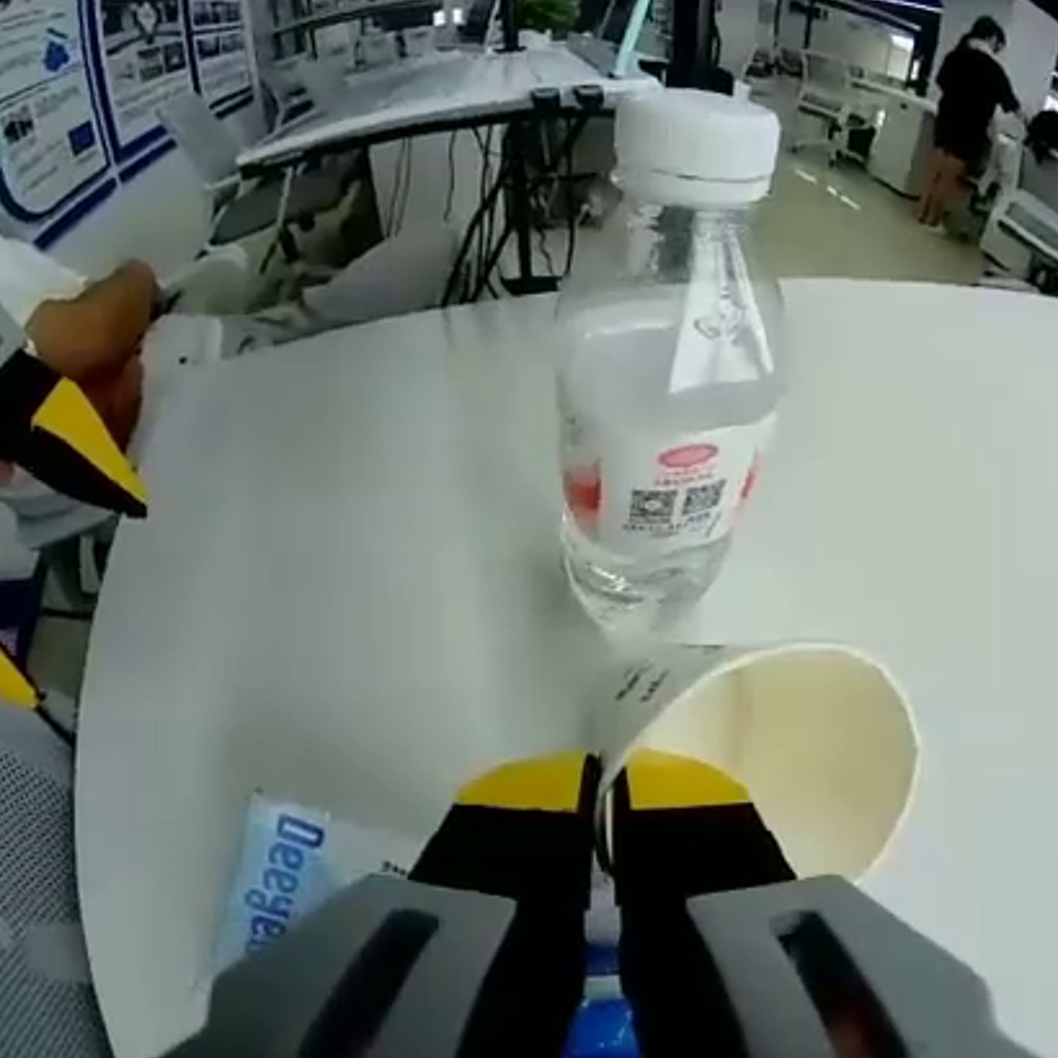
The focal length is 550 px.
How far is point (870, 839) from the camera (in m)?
0.098
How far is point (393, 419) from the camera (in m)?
0.274
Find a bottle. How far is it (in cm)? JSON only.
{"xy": [669, 308], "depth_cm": 10.2}
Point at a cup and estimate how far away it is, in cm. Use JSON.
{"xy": [806, 721], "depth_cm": 10.7}
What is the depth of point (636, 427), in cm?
11.6
